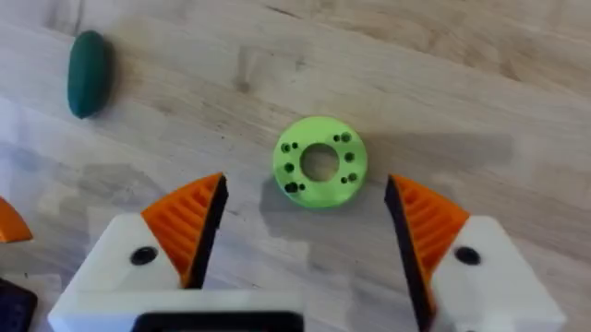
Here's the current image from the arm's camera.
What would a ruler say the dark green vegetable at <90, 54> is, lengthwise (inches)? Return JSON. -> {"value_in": 3.4}
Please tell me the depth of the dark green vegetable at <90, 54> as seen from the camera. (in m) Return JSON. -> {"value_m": 0.336}
